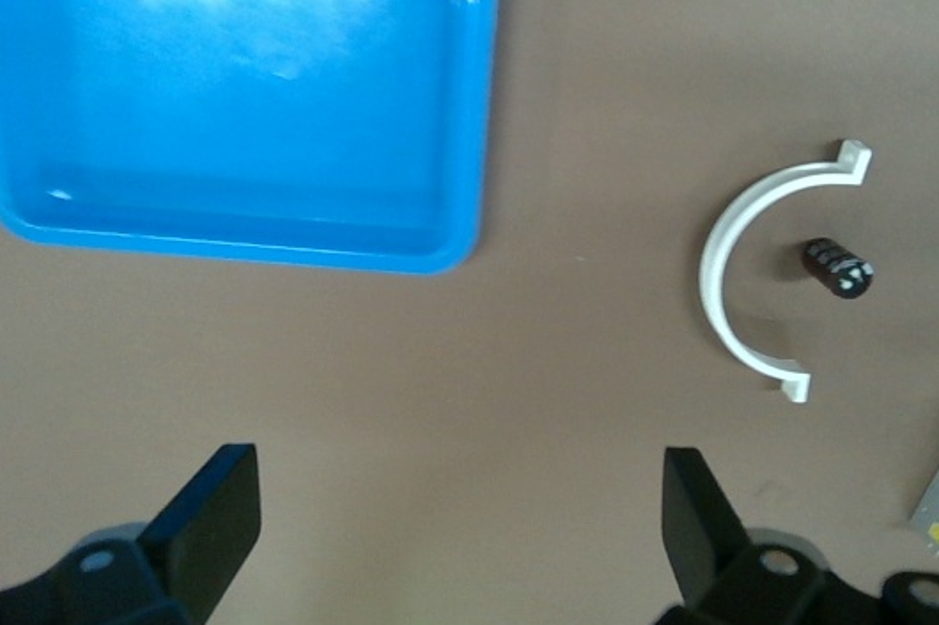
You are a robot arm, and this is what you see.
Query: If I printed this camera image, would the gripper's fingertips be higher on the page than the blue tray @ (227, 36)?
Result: No.
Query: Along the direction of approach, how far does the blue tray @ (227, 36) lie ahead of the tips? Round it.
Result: It's 30 centimetres.
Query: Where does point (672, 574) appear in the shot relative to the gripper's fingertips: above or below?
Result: In the shot, point (672, 574) is below the gripper's fingertips.
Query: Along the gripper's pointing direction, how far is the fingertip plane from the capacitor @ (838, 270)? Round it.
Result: That'd be 30 centimetres.
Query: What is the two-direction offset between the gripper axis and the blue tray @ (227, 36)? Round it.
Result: It's 17 centimetres to the left and 16 centimetres up in the gripper's frame.
